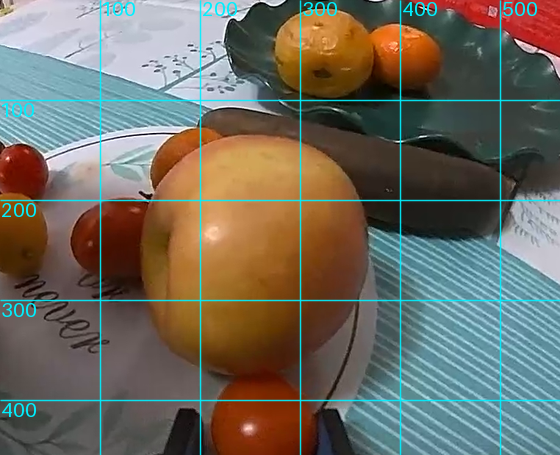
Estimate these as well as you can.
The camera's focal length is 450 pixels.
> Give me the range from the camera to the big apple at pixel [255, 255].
around 9cm
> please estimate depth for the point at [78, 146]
around 22cm
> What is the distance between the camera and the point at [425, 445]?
around 12cm
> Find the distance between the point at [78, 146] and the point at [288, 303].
around 18cm
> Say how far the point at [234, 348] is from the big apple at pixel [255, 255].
around 2cm
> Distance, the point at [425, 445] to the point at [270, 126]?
around 13cm
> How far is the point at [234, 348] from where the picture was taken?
around 10cm
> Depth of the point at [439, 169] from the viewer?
around 17cm
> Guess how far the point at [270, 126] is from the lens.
around 18cm
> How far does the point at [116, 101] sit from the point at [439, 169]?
around 19cm
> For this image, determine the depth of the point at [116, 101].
around 26cm
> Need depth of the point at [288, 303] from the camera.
around 9cm
